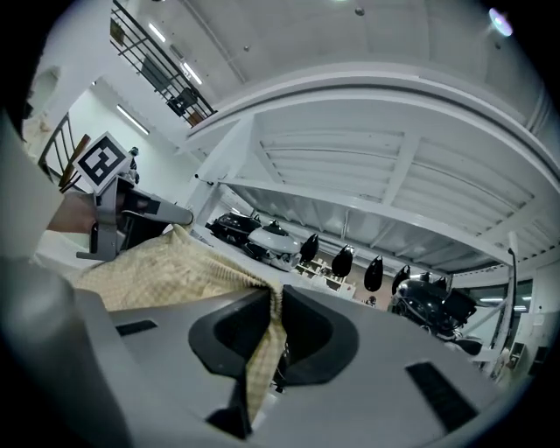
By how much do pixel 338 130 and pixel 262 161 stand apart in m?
1.284

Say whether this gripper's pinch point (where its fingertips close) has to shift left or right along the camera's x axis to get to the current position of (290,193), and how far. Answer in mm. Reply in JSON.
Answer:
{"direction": "right", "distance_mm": 57}

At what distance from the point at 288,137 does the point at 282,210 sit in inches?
45.13

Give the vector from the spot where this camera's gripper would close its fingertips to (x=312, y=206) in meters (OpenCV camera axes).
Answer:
(0.190, -0.138, 0.640)

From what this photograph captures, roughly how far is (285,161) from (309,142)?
61.7cm

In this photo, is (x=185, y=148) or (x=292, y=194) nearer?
(x=292, y=194)

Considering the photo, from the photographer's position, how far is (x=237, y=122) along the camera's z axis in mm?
1208

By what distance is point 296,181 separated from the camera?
2.475 m

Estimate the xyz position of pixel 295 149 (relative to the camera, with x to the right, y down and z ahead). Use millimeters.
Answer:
(203, -1026, 1726)

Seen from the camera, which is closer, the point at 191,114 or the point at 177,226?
the point at 177,226

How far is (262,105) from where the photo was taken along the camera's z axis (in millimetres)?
1197

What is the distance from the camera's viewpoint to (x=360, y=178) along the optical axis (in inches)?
64.02

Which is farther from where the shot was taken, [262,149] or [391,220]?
[262,149]

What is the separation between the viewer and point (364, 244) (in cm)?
91.6

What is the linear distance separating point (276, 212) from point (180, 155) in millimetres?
4112

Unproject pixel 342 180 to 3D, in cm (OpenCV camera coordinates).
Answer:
(93.1, -62.1, 184.7)

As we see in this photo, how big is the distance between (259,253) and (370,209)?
560 mm

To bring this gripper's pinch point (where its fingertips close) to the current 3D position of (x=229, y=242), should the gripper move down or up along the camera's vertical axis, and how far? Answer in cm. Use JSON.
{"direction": "down", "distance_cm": 8.5}

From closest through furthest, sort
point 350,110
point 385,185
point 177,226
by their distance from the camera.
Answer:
1. point 177,226
2. point 350,110
3. point 385,185

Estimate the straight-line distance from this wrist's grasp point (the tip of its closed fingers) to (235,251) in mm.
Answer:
599

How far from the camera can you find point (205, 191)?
0.995 m

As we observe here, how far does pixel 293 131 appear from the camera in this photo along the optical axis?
4.814 ft

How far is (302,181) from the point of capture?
2381 mm

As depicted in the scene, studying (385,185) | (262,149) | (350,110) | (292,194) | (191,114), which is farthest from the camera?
(191,114)

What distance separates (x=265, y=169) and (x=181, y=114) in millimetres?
2763

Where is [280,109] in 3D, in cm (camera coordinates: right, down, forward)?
(-0.5, -101.9, 99.2)

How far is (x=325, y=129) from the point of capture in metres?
1.258
